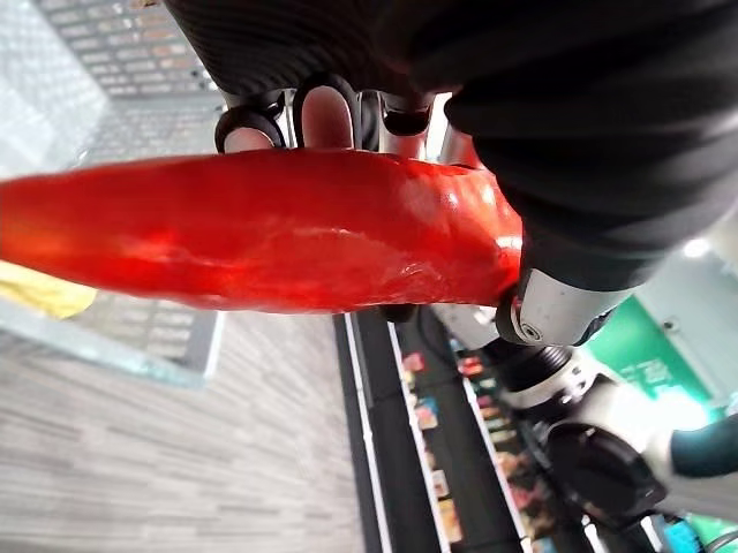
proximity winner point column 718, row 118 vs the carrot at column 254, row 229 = Point column 718, row 118.
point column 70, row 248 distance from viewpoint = 0.077 m.
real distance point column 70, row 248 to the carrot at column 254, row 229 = 0.039 m.
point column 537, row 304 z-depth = 0.098 m.
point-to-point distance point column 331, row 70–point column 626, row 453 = 0.311 m.
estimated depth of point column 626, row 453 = 0.256 m.
